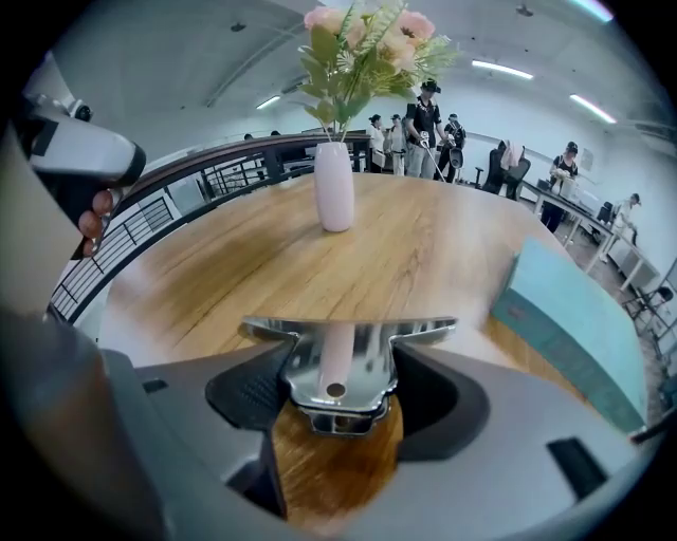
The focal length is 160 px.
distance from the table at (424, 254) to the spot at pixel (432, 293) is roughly 65 millimetres
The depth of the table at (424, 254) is 190 millimetres.
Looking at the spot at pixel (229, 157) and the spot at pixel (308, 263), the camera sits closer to the spot at pixel (308, 263).
